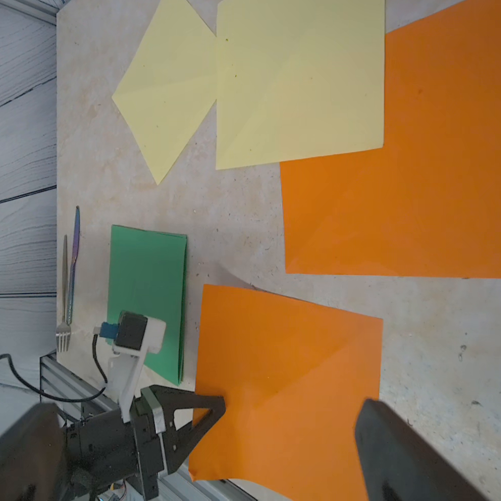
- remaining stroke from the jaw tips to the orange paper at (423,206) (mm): 183
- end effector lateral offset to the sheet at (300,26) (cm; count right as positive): +8.7
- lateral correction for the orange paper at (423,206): right
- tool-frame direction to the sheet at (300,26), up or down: up
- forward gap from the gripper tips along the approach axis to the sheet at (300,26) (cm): 32.4
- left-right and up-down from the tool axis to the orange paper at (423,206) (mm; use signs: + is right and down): (+166, +31)
